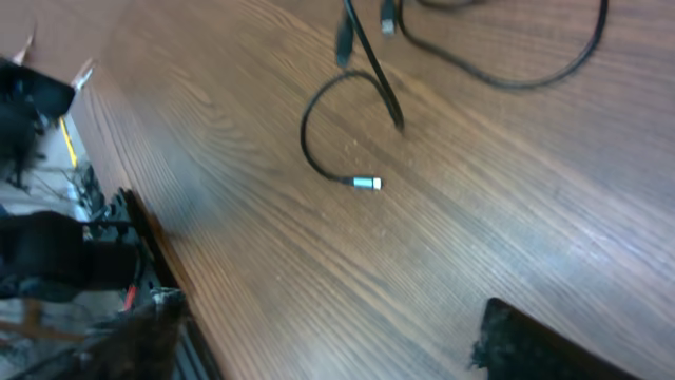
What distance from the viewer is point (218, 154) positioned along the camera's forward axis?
1.519 feet

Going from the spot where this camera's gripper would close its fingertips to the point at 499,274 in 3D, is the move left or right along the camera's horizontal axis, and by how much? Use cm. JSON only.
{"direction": "right", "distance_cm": 12.5}

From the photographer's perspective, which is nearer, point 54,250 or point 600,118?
point 600,118

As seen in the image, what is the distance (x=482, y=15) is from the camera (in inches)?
12.36

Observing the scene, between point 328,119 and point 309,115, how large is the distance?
29 millimetres

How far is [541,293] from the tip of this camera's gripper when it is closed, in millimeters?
211

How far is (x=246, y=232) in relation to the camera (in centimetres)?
40.3

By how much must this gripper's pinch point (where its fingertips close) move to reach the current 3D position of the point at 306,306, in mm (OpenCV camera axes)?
(-27, 82, 242)

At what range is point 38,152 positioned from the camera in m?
3.15

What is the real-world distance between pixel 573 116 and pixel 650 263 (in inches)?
4.40

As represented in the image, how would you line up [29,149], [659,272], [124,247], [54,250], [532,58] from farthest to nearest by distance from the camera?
[29,149]
[124,247]
[54,250]
[532,58]
[659,272]

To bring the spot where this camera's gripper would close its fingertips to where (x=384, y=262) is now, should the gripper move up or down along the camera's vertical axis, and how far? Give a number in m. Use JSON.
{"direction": "down", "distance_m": 0.031}

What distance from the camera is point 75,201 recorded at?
2539mm

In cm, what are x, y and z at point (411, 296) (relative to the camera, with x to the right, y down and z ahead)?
(6.5, 9.0, 28.7)

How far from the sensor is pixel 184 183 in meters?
0.49

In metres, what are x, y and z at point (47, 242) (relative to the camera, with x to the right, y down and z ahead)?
(-0.290, 0.055, 0.343)

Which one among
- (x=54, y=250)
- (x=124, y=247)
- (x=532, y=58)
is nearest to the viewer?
(x=532, y=58)

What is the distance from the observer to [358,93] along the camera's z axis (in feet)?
1.20

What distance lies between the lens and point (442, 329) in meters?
0.27

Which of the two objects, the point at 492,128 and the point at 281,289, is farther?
the point at 281,289

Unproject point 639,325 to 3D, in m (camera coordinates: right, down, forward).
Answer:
(0.190, 0.085, 0.211)

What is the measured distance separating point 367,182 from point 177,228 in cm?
29.1

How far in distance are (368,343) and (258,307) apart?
5.17 inches

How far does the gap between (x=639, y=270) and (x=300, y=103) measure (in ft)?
1.11

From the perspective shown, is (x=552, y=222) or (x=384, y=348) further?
(x=384, y=348)

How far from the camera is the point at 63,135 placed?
2.98 meters

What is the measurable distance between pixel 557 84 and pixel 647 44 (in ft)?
0.19
